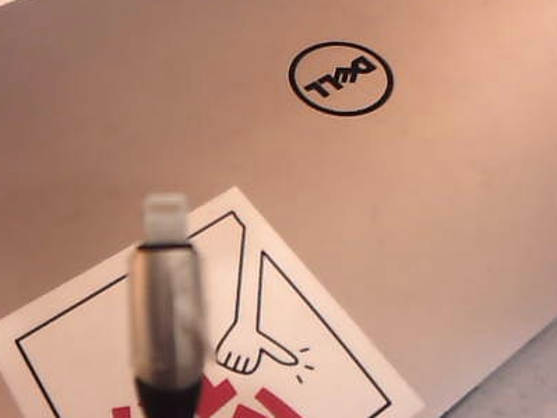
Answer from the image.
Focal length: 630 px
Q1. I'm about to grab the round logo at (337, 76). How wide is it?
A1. 4.0 cm

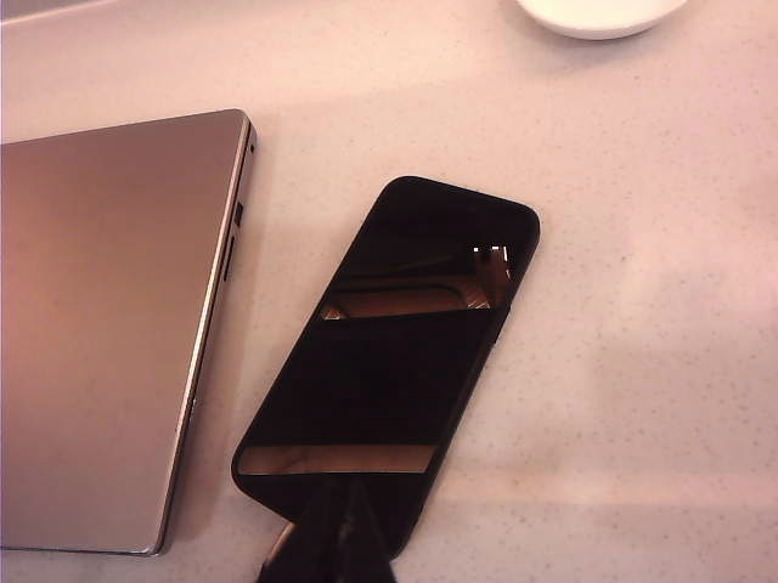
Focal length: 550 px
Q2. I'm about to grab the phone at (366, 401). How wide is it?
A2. 8.0 cm

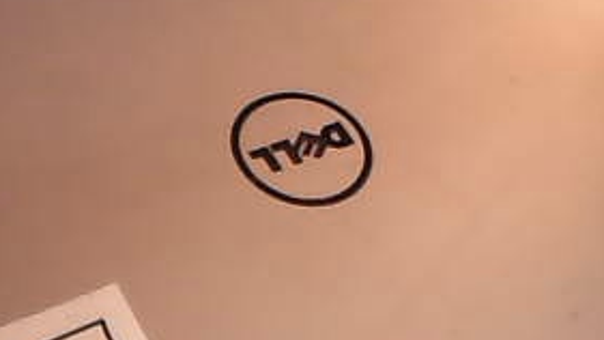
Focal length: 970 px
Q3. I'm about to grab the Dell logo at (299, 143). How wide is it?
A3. 3.9 cm

